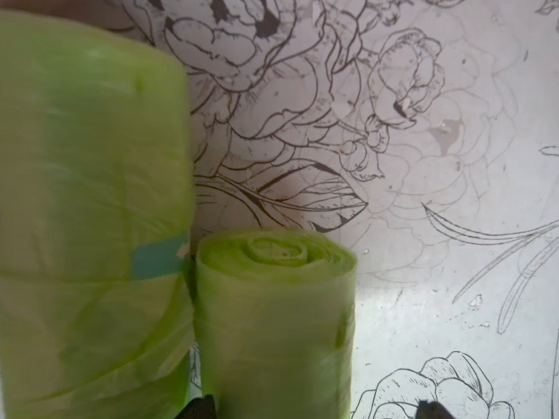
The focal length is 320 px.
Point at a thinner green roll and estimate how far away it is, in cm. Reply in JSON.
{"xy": [277, 333], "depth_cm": 8.4}
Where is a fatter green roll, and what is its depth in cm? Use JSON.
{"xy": [77, 206], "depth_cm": 6.9}
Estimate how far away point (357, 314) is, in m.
0.14
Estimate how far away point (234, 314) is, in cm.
8.5
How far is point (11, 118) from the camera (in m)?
0.07
